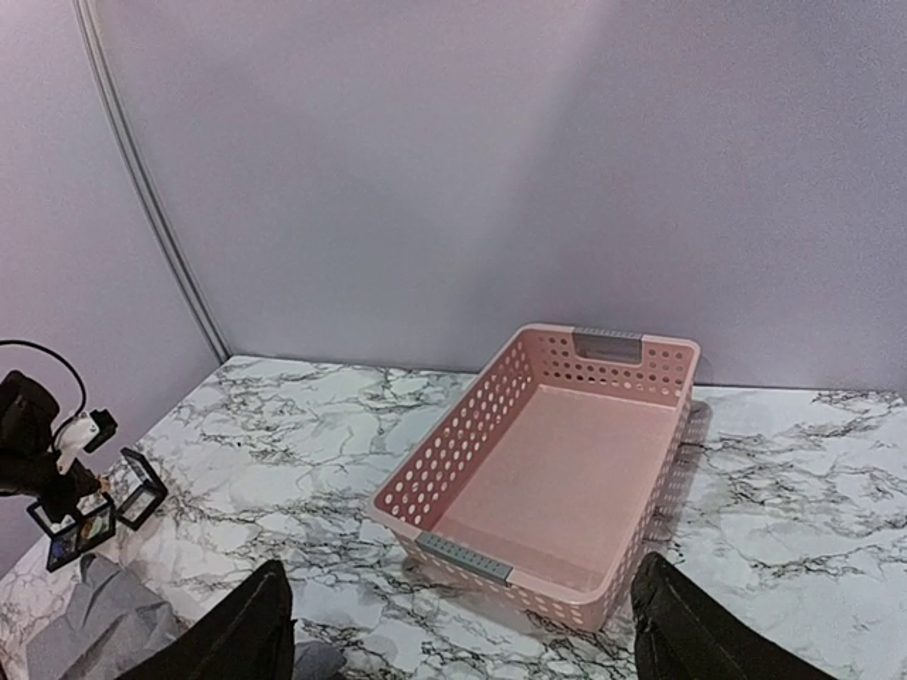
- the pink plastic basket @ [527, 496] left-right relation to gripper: Right
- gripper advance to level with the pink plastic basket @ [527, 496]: 278 mm
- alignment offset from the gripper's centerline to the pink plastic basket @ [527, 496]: Right: 70 mm and down: 237 mm
